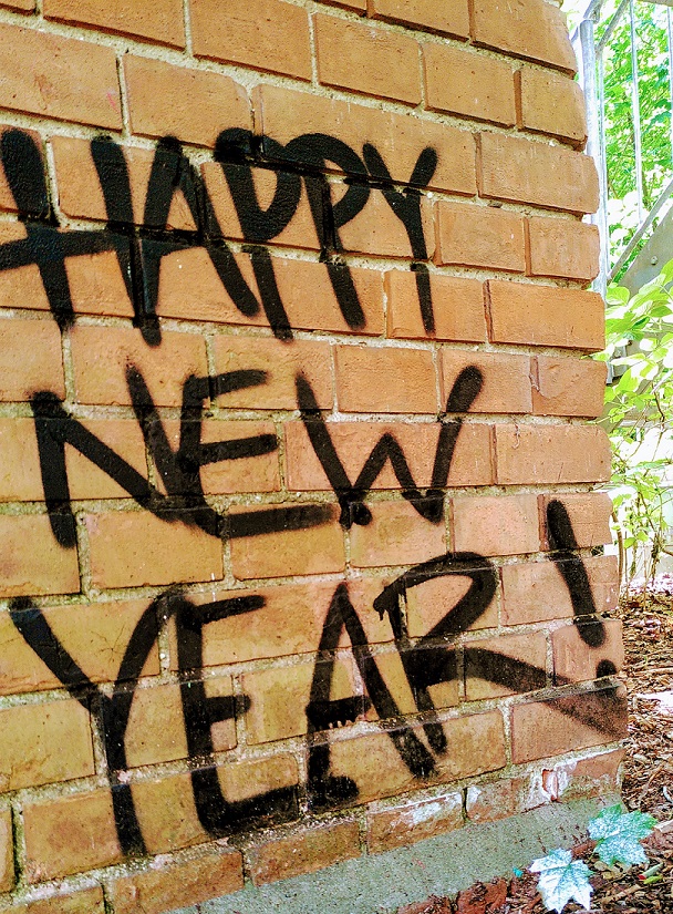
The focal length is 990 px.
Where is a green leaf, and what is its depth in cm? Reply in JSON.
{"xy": [621, 834], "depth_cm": 94.7}
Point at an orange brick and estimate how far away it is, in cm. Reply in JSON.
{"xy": [374, 131], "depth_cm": 90.9}
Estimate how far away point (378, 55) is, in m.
0.907
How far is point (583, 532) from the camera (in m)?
0.999
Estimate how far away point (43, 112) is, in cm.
79.0
